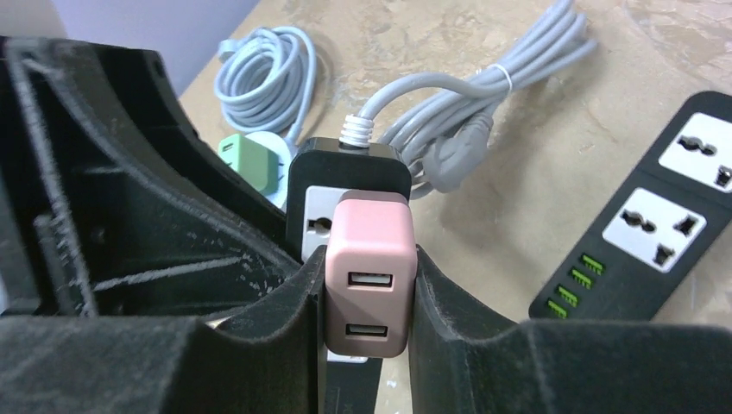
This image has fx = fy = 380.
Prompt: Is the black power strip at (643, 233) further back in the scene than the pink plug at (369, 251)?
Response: Yes

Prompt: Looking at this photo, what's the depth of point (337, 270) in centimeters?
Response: 10.7

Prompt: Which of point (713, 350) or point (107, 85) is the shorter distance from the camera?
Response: point (713, 350)

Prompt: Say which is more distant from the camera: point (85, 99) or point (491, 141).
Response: point (491, 141)

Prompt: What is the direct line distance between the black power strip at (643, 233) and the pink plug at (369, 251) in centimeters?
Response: 16.6

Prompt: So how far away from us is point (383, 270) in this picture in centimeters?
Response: 10.8

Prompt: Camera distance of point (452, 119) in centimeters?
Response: 22.5

